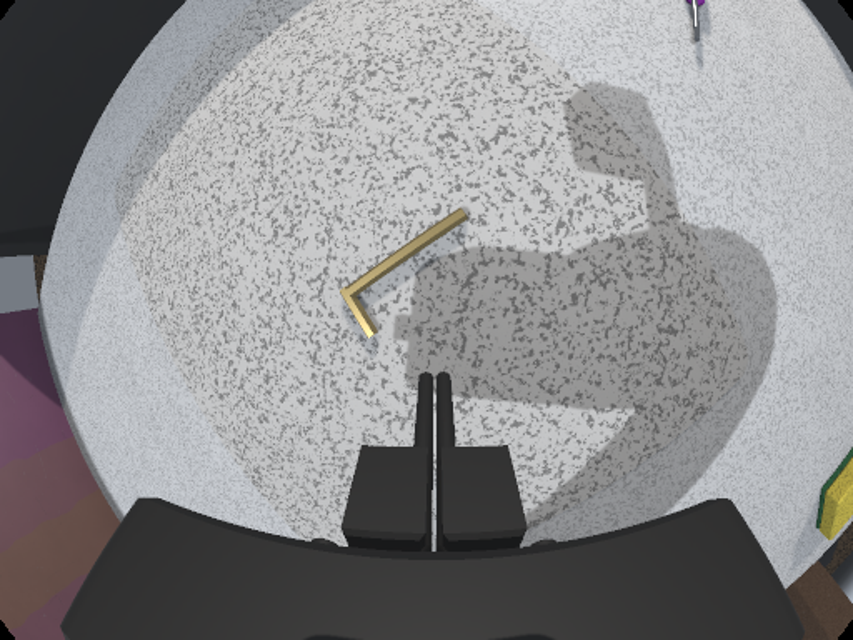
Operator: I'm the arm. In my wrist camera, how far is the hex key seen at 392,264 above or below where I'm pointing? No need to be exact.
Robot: Up 39 mm
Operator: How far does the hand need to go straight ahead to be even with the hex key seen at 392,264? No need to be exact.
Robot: Approximately 30 mm
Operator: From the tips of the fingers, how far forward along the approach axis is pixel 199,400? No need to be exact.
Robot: Approximately 37 mm
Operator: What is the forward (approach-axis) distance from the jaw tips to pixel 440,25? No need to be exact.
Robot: Approximately 61 mm
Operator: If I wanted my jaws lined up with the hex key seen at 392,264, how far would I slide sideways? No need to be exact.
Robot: Left 17 mm
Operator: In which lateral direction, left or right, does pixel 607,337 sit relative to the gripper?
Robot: Right
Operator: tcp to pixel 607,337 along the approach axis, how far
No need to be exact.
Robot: Approximately 13 mm
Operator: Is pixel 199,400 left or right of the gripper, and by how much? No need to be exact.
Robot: Left 146 mm
